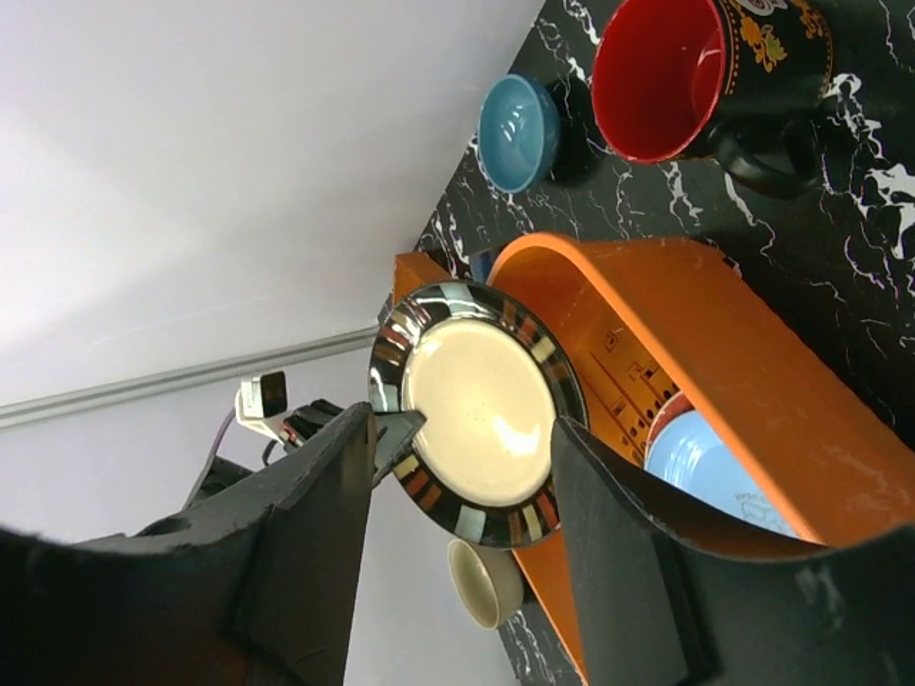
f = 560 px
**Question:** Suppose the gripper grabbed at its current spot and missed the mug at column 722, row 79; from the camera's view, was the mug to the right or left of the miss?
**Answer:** Right.

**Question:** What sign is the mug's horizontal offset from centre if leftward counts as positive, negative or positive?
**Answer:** Negative.

